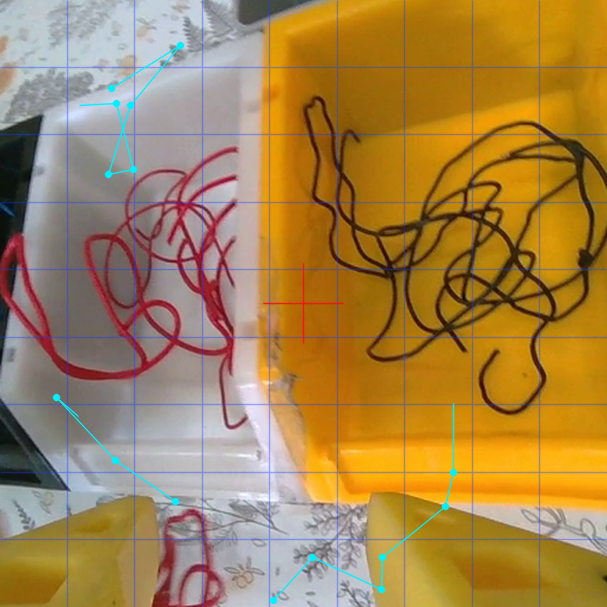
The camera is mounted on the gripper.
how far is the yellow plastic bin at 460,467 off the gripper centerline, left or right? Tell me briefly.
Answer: 6.4 centimetres right, more or less.
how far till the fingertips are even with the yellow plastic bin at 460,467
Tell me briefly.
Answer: Roughly 6.5 centimetres.
